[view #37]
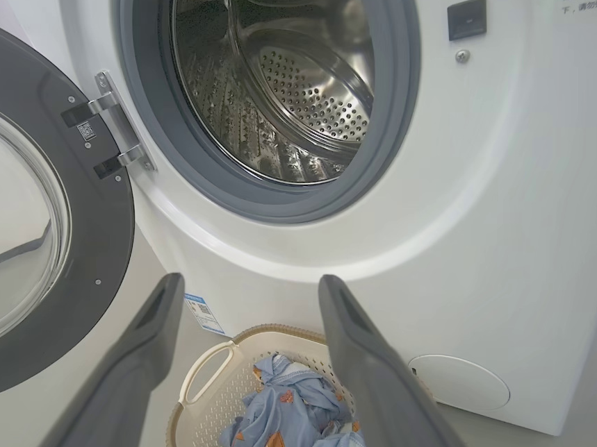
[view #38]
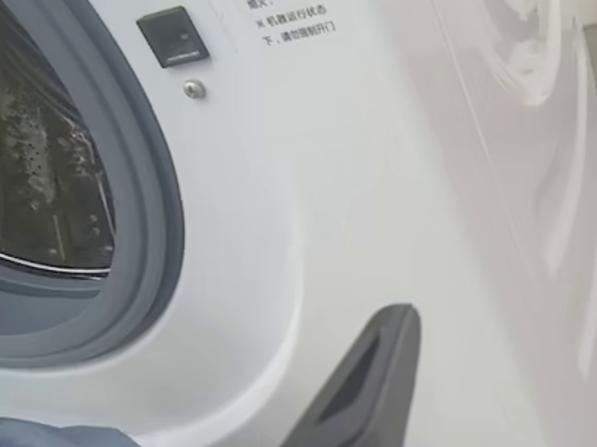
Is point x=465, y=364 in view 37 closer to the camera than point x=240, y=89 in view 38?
nope
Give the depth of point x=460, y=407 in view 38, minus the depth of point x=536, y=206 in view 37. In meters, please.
0.096
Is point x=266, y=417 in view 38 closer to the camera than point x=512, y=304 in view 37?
nope
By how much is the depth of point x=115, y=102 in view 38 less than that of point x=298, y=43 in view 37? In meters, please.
0.262
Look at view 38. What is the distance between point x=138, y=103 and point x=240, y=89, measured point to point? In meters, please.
0.052
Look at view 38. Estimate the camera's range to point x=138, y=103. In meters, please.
0.341
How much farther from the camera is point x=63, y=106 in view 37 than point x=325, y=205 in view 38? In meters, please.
0.058
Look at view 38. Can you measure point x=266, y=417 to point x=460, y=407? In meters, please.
0.109
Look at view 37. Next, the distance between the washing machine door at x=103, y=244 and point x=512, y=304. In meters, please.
0.472
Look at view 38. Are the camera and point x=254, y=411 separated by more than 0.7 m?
nope
